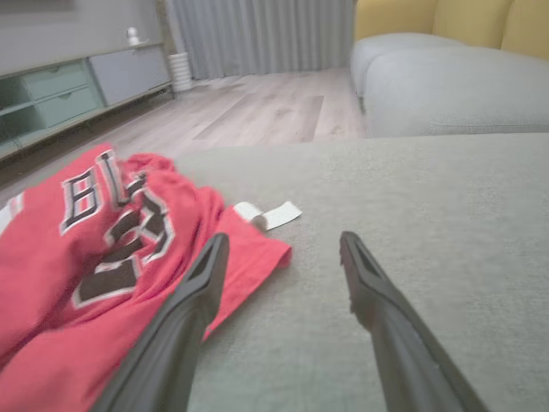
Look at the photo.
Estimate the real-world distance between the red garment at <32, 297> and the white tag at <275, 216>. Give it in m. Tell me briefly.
approx 0.17m
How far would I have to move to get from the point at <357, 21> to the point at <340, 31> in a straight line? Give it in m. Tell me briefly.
It comes to 0.83m.
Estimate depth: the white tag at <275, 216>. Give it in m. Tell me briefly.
I'd estimate 0.25m.
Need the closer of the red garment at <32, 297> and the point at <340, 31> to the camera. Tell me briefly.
I'd say the red garment at <32, 297>.
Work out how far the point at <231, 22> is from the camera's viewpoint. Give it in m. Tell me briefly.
Approximately 3.31m.
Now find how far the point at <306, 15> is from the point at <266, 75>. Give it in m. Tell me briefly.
roughly 0.76m
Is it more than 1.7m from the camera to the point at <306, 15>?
yes
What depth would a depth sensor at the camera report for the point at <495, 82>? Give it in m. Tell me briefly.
That's 0.61m.
